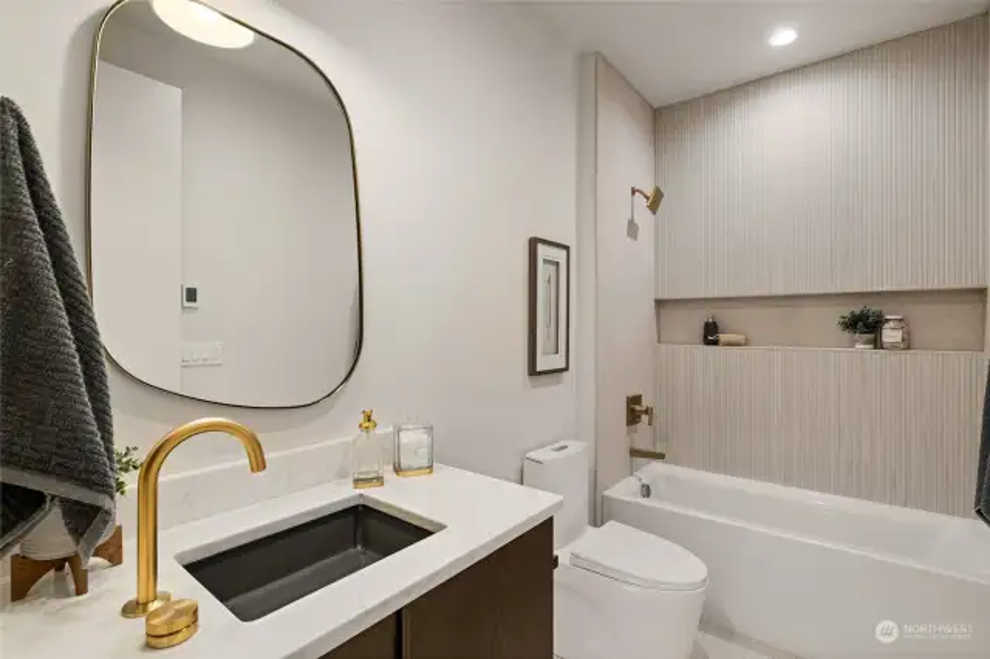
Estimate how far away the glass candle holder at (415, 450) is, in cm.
140.8
